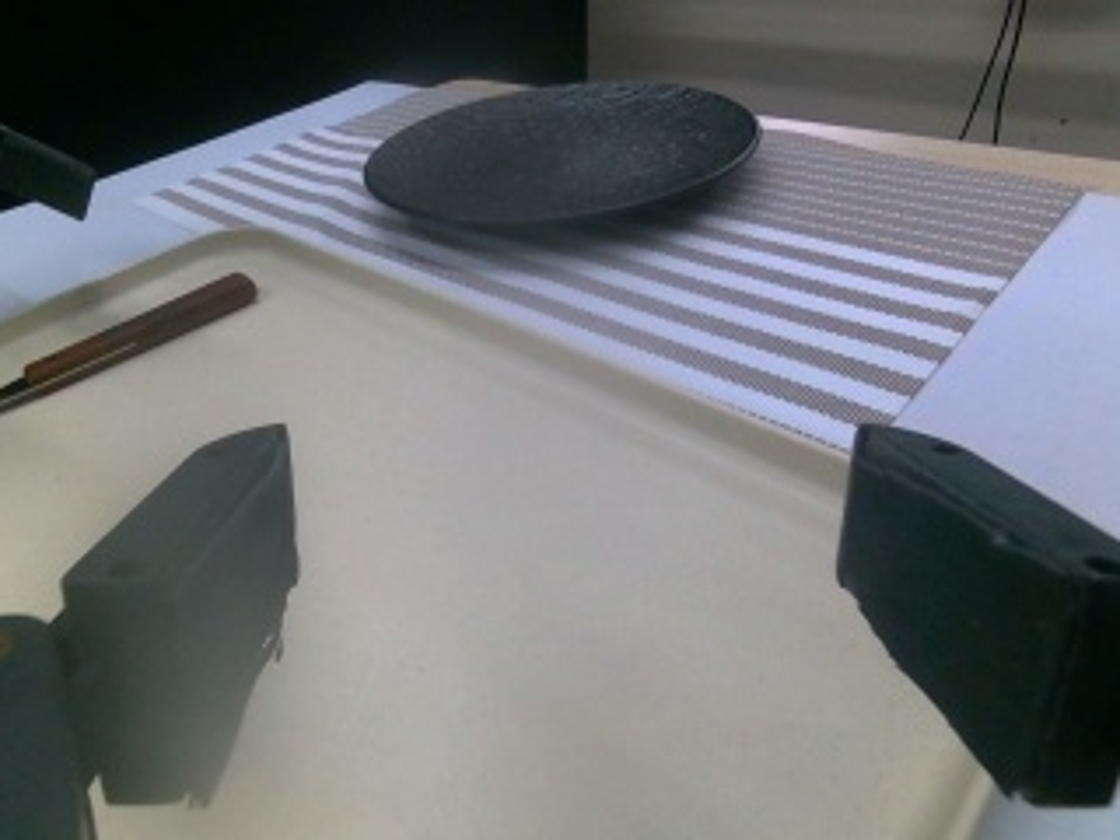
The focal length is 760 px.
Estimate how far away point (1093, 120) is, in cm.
119.4
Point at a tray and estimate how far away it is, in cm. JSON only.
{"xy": [586, 663], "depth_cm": 17.4}
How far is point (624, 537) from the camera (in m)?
0.20
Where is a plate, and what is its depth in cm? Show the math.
Pixel: (586, 148)
Opposite edges: (365, 178), (757, 129)
Apparent size = √((757 − 365)² + (178 − 129)²) = 395 px
Real size ≈ 20.1 cm
Distance from the camera = focal length × real size / apparent size = 760 × 20.1 / 395 = 38.7 cm
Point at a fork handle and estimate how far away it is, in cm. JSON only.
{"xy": [229, 292], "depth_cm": 33.1}
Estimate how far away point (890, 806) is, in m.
0.14
